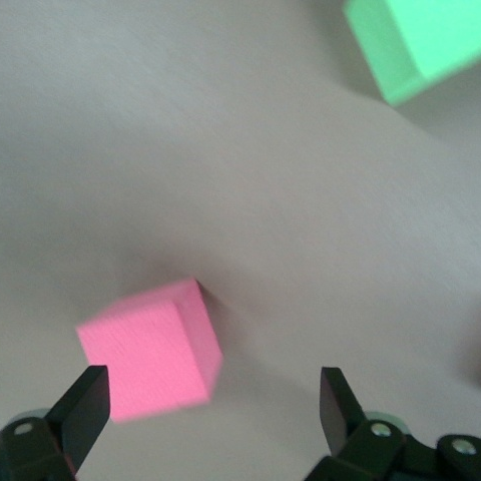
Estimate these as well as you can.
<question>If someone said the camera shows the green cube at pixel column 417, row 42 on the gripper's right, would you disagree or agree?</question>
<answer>agree</answer>
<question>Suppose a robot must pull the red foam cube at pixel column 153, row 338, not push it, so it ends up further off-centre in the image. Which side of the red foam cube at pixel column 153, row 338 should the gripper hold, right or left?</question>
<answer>left</answer>
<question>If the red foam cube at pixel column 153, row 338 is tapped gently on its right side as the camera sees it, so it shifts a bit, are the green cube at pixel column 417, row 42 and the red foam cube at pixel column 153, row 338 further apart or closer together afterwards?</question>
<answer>further apart</answer>
